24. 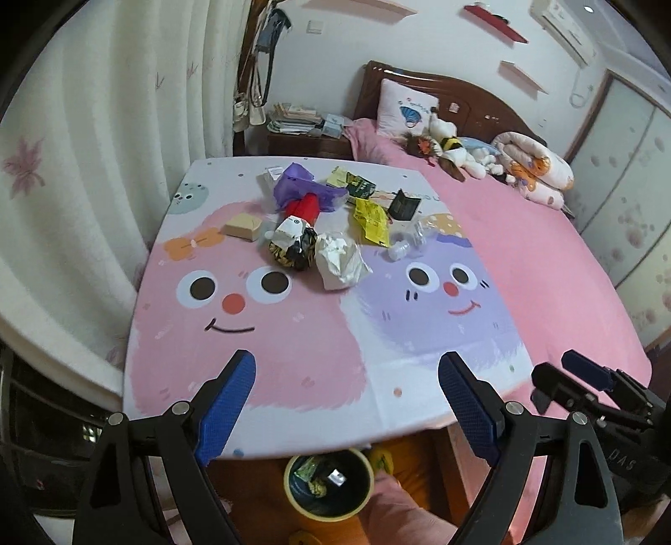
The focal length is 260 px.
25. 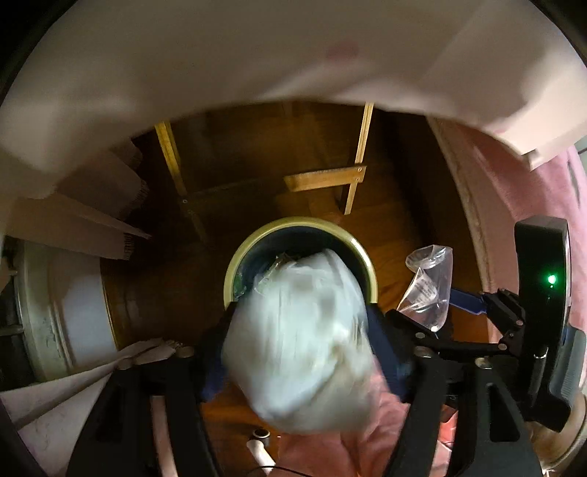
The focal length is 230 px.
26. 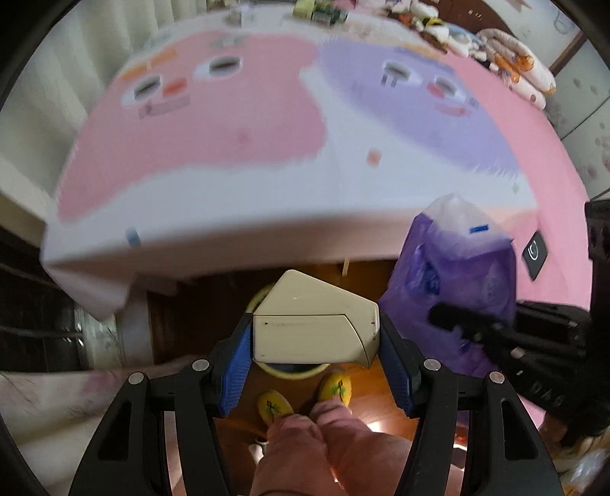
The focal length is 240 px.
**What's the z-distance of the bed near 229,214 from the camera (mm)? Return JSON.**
{"estimate_mm": 160}

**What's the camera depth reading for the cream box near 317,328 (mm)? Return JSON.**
{"estimate_mm": 102}

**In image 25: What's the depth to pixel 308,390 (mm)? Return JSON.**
{"estimate_mm": 75}

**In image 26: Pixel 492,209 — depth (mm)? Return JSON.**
{"estimate_mm": 206}

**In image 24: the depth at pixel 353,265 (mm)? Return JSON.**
{"estimate_mm": 461}

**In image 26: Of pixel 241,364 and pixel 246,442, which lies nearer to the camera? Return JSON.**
{"estimate": "pixel 241,364"}

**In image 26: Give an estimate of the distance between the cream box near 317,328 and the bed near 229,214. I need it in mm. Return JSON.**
{"estimate_mm": 106}

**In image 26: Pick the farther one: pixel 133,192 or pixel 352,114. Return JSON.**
{"estimate": "pixel 352,114"}

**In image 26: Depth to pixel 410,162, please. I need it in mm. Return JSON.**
{"estimate_mm": 195}

